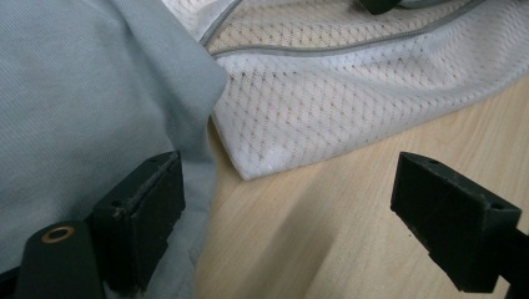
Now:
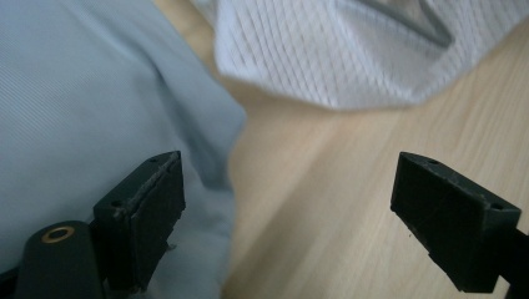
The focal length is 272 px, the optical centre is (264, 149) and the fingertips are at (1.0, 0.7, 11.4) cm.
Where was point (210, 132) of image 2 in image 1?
[187, 96]
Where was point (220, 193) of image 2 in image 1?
[198, 166]
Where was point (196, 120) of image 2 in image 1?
[171, 81]
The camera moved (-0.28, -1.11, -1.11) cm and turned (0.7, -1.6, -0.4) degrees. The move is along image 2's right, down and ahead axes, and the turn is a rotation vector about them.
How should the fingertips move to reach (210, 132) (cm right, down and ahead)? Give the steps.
Match in image 1: (187, 96)
Lens distortion: small
With the camera's turn undone = (187, 96) rotated by (-0.7, 1.6, 0.4) degrees = (196, 99)
Disparity in y = 99 − 132 = -33 px
Pixels from centre = 99 − 149 = -50 px
Depth = (focal length × move down − pixels from centre × move ahead) / disparity = (272 × (-1.11) − (-50) × (-1.11)) / (-33) = (-301.92 − 55.5) / (-33) = -357.42 / (-33) = 10.8 cm
Right of the camera = (x − centre x) × depth / focal length = (210 − 264) × 10.8 / 272 = -2.1 cm
Down from the camera = (y − centre y) × depth / focal length = (132 − 149) × 10.8 / 272 = -0.7 cm
From the fingertips = (right, down, depth) − fingertips = (-2.1, -0.7, 10.8) − (1.0, 0.7, 11.4) = (-3.1, -1.4, -0.6) cm
Would closing now pinch that exact spot? maybe
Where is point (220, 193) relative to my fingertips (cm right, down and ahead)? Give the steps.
Match in image 1: (198, 166)
Lens distortion: small
With the camera's turn undone = (198, 166) rotated by (-0.7, 1.6, 0.4) degrees = (206, 169)
Disparity in y = 169 − 193 = -24 px
Pixels from centre = 169 − 149 = 20 px
Depth = (focal length × move down − pixels from centre × move ahead) / disparity = (272 × (-1.11) − 20 × (-1.11)) / (-24) = (-301.92 − (-22.2)) / (-24) = -279.72 / (-24) = 11.7 cm
Right of the camera = (x − centre x) × depth / focal length = (220 − 264) × 11.7 / 272 = -1.9 cm
Down from the camera = (y − centre y) × depth / focal length = (193 − 149) × 11.7 / 272 = 1.9 cm
From the fingertips = (right, down, depth) − fingertips = (-1.9, 1.9, 11.7) − (1.0, 0.7, 11.4) = (-2.9, 1.2, 0.3) cm
Would closing now pinch that exact spot? maybe
